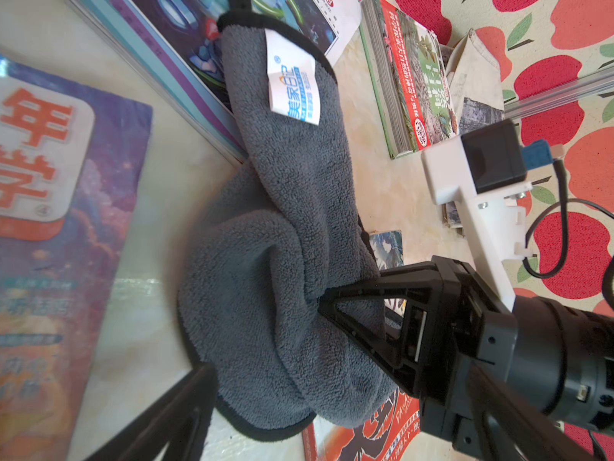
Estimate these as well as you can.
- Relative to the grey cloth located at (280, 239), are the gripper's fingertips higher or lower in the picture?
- In the picture, the gripper's fingertips appear lower than the grey cloth located at (280, 239).
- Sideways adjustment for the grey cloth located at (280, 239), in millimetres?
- Estimate: 31 millimeters to the left.
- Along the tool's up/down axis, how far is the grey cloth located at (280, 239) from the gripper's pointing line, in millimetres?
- Offset is 24 millimeters up.
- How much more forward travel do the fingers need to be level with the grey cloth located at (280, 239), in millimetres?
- Approx. 50 millimeters.
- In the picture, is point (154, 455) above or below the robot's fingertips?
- Point (154, 455) appears below the robot's fingertips in the picture.
